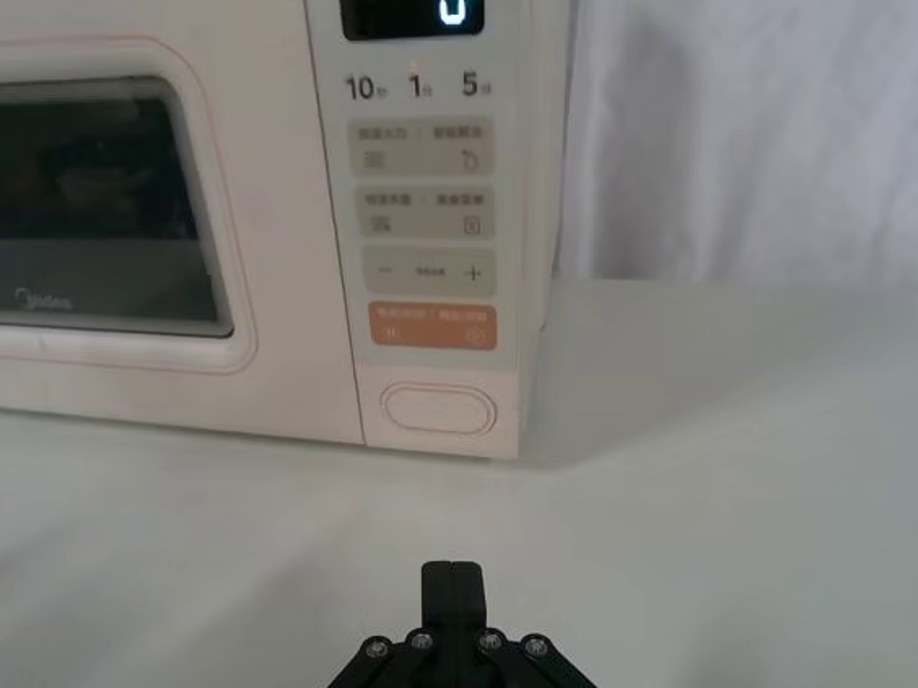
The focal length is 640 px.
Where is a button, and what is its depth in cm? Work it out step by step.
Position in the image: (461, 272)
Opposite edges: (363, 270), (494, 274)
Apparent span = √((494 − 363)² + (274 − 270)²) = 131 px
Actual span ≈ 5.8 cm
Depth = focal length × actual span / apparent span = 640 × 5.8 / 131 = 28.3 cm
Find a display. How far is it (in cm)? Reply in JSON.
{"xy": [407, 2], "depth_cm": 22.5}
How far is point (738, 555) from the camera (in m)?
0.28
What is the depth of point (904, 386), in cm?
38.1
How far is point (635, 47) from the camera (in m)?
0.51
